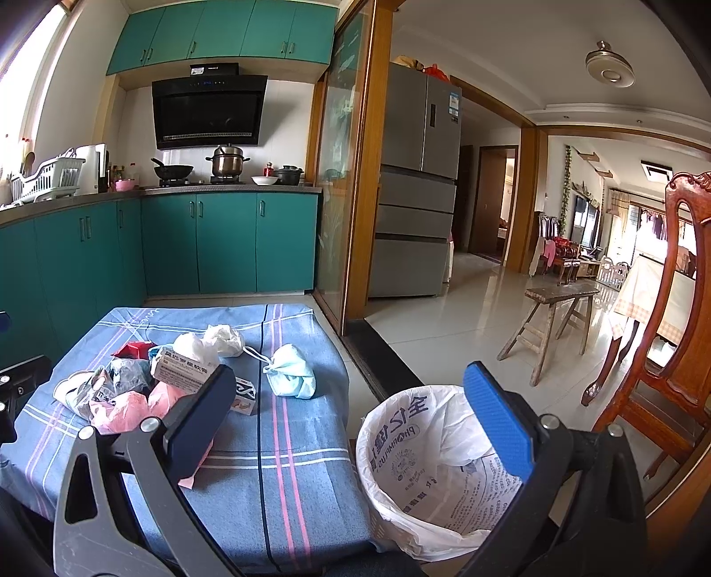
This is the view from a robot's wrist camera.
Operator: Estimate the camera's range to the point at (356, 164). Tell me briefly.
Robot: About 1.20m from the camera.
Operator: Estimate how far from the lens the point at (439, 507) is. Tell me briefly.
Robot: About 0.34m from the camera.
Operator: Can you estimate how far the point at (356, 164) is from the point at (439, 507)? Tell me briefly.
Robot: It comes to 1.30m.
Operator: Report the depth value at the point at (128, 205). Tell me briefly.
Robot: Its depth is about 1.17m.
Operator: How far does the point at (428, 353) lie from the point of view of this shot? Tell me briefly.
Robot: The point at (428, 353) sits about 1.40m away.
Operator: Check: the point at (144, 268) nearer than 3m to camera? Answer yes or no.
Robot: Yes
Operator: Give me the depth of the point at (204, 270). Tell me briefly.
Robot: Maybe 1.68m.
